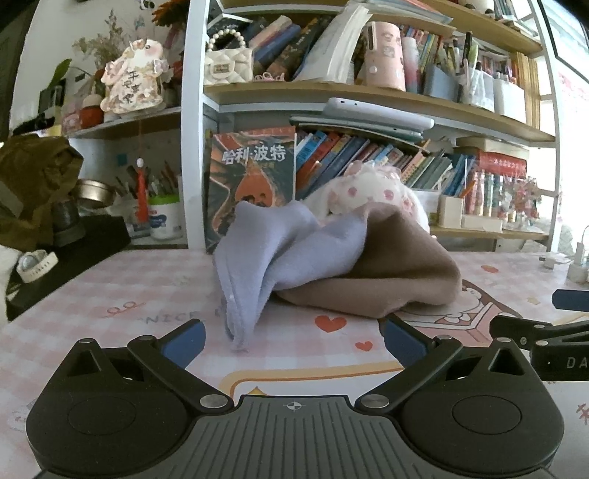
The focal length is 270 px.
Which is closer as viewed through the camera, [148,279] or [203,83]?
[148,279]

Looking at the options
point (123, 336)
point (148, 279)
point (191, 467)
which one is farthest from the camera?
point (148, 279)

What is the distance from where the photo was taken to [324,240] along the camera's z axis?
26.0 cm

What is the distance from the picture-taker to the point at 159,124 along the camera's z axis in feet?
2.00

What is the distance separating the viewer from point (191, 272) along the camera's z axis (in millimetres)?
416

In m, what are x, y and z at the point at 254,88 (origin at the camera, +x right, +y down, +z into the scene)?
(-0.081, -0.323, 0.465)

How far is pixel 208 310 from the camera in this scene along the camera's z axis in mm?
306

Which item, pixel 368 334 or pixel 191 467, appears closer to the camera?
pixel 191 467

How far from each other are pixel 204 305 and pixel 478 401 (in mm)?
309

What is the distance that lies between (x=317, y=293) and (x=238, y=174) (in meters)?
0.29

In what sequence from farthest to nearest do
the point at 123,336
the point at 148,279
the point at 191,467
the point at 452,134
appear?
the point at 452,134 > the point at 148,279 > the point at 123,336 > the point at 191,467

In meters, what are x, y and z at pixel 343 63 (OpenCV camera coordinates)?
(0.089, -0.353, 0.415)

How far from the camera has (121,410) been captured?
0.05 meters

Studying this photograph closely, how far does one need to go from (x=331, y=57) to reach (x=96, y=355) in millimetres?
535

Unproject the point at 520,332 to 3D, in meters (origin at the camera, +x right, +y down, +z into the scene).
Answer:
(0.142, 0.049, 0.125)

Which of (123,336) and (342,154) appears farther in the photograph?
(342,154)

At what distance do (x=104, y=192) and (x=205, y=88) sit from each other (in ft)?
1.17

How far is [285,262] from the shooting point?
0.807ft

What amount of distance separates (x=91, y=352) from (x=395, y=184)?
1.531ft

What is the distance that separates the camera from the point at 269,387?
7.61 inches

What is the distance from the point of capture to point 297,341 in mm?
252

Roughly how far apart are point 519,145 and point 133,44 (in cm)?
102.2

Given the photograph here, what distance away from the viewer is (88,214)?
0.55m
